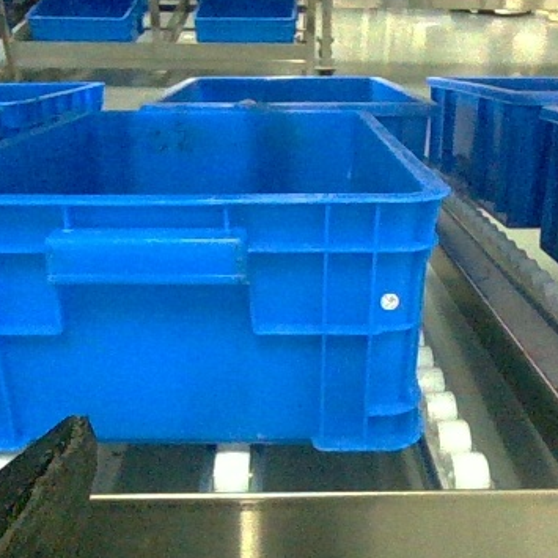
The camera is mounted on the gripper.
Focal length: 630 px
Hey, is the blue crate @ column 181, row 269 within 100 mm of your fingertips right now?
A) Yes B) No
B) No
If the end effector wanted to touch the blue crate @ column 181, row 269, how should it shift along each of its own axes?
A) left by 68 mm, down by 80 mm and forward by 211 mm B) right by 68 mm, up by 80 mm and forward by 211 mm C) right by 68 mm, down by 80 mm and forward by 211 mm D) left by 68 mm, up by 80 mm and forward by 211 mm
A) left by 68 mm, down by 80 mm and forward by 211 mm
